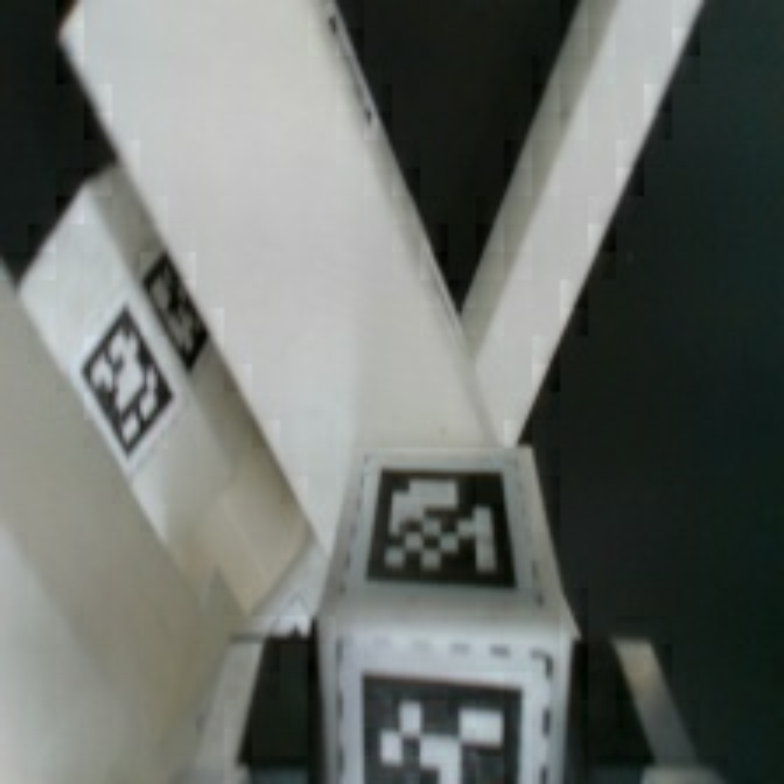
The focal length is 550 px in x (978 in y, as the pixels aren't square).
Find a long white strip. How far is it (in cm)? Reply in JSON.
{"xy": [614, 68], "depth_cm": 15.8}
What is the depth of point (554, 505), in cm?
21.9
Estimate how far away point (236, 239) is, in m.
0.090
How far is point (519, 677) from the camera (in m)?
0.067
